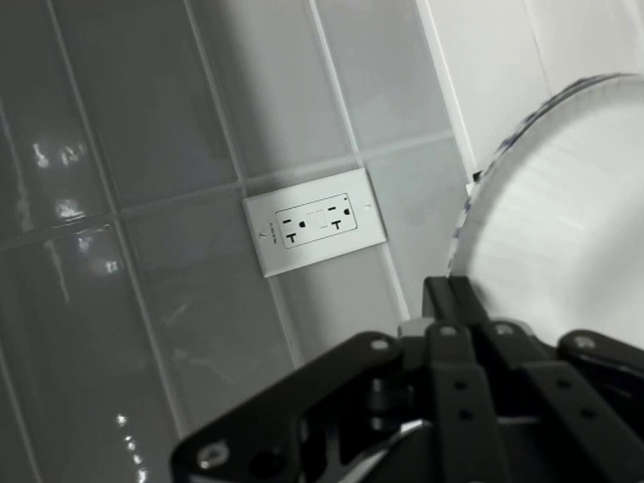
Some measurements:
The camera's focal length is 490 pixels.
<question>ok so the spot at (587, 438) and the spot at (255, 162), which one is further away from the camera in this shot</question>
<answer>spot at (255, 162)</answer>
<question>Could you figure out which of the spot at (203, 408) and the spot at (380, 406) is farther away?</question>
<answer>spot at (203, 408)</answer>
<question>From the camera, how far is the spot at (436, 54)? (in metres) Number only.</question>
<answer>0.460</answer>
